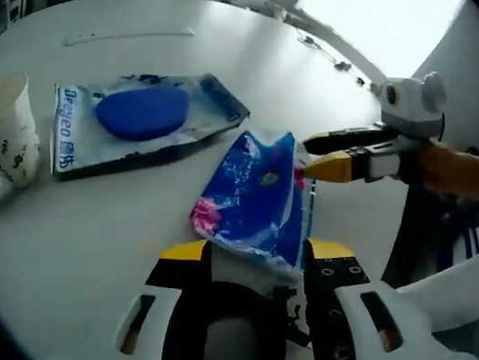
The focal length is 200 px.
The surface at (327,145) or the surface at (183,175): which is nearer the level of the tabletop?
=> The surface at (183,175)
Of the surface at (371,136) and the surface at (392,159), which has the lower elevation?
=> The surface at (371,136)
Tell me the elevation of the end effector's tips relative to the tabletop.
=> About 35 mm
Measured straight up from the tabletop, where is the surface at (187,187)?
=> About 0 mm
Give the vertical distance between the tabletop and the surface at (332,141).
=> About 41 mm
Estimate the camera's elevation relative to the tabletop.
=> About 153 mm
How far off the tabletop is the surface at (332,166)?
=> About 64 mm
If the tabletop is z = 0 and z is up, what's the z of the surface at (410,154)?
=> About 114 mm
